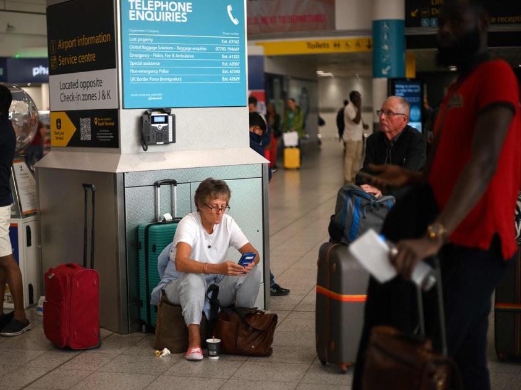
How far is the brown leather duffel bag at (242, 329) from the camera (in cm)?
438.7
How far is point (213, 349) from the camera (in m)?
4.363
